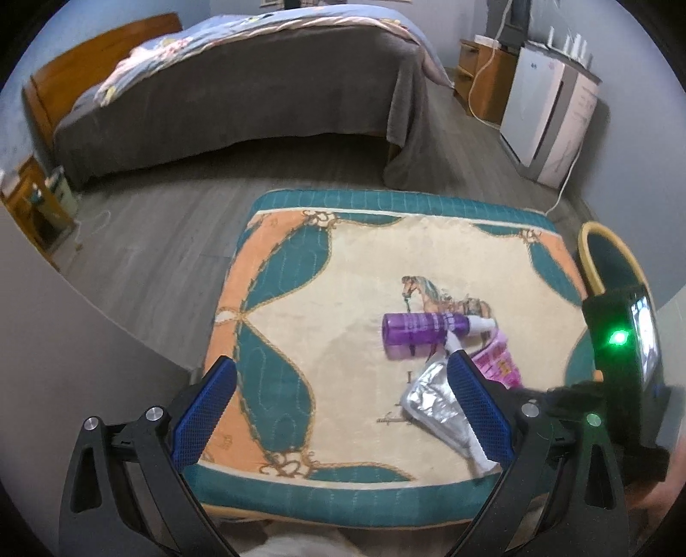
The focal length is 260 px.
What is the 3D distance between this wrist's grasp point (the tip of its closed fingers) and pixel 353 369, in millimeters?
129

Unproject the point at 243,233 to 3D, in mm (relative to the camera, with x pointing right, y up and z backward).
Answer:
(-142, 71, -351)

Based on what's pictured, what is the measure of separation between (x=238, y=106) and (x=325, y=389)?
0.827 m

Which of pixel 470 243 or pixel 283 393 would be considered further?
pixel 470 243

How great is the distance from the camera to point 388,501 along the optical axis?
17.2cm

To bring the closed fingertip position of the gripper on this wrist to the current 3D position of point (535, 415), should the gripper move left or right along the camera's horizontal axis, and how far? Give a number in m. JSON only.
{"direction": "right", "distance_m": 0.061}

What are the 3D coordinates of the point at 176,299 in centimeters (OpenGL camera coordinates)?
(-41.2, -4.0, -55.8)

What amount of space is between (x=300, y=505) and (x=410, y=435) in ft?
0.398

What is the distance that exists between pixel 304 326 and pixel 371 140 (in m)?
0.923

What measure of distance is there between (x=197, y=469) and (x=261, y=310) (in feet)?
0.621

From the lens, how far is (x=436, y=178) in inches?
31.90

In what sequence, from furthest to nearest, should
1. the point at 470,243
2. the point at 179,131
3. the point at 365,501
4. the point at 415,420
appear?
the point at 179,131
the point at 470,243
the point at 415,420
the point at 365,501

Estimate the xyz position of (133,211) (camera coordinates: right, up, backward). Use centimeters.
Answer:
(-81.3, 27.6, -75.5)

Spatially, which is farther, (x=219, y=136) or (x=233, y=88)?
(x=219, y=136)

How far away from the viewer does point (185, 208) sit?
738 mm

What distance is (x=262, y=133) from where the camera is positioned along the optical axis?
71.6cm

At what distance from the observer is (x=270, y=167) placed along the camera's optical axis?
83.8 centimetres

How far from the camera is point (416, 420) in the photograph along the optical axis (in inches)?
8.57

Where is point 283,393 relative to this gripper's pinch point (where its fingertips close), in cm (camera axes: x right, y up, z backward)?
(-5.7, -7.1, -10.2)

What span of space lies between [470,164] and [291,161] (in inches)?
27.12

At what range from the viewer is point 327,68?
1.751ft

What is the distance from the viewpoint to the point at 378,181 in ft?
2.586

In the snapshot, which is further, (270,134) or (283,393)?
(270,134)

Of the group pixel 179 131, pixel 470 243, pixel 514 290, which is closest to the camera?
pixel 514 290

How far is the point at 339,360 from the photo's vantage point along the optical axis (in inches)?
9.98

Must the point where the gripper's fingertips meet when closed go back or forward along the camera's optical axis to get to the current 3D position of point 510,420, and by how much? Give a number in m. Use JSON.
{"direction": "back", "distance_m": 0.068}

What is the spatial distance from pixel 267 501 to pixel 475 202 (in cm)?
47.1
